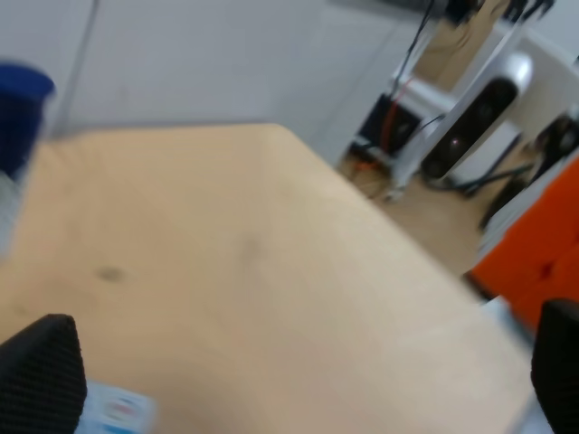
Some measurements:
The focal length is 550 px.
The z-distance from the camera to the spot at (474, 244) is 295.2cm.
Of the spot at (318, 113) and the spot at (2, 78), the more distant from the viewpoint is the spot at (318, 113).
Measured from the camera, the spot at (205, 371) is 48.2cm away.
The spot at (400, 288) sits 74.3cm from the camera.
Of the spot at (175, 363) and the spot at (327, 51), the lower depth value goes to the spot at (175, 363).
